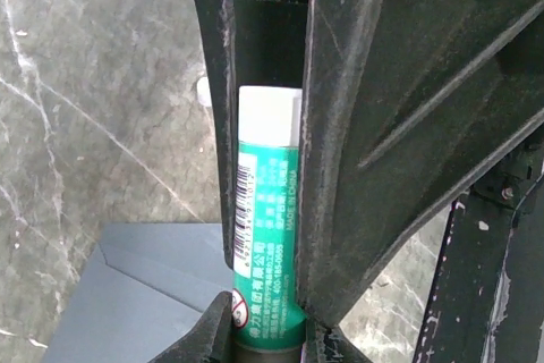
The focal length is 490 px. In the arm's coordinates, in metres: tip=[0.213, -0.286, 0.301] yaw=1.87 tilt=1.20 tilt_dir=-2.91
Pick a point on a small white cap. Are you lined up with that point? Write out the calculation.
Small white cap: at (269, 106)
Spot straight below the gripper: (276, 303)
Offset right in the picture ≈ -0.010 m
Offset up in the picture ≈ 0.030 m
Picture right, in the arm's axes = (cos(yaw), sin(yaw)) = (cos(1.87), sin(1.87)) = (-0.295, 0.956)
Picture up, in the arm's axes = (-sin(yaw), cos(yaw)) = (-0.956, -0.295)
Move = offset right × picture right + offset up × picture up = -0.010 × (-0.295, 0.956) + 0.030 × (-0.956, -0.295) = (-0.026, -0.018) m
Target = tip + move = (0.213, -0.286) + (-0.026, -0.018) = (0.187, -0.304) m
Distance to move = √((-0.026)² + (-0.018)²) = 0.032 m
Lined up (within 0.02 m)? 0.032 ≥ 0.02, so no
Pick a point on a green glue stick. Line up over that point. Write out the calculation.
Green glue stick: at (266, 311)
Spot straight below the gripper: (276, 303)
Offset right in the picture ≈ -0.006 m
Offset up in the picture ≈ -0.009 m
Picture right, in the arm's axes = (cos(yaw), sin(yaw)) = (cos(1.87), sin(1.87)) = (-0.295, 0.956)
Picture up, in the arm's axes = (-sin(yaw), cos(yaw)) = (-0.956, -0.295)
Move = offset right × picture right + offset up × picture up = -0.006 × (-0.295, 0.956) + (-0.009) × (-0.956, -0.295) = (0.010, -0.003) m
Target = tip + move = (0.213, -0.286) + (0.010, -0.003) = (0.223, -0.289) m
Distance to move = √(0.010² + (-0.003)²) = 0.010 m
Lined up before the move (within 0.02 m)? 0.010 < 0.02, so yes
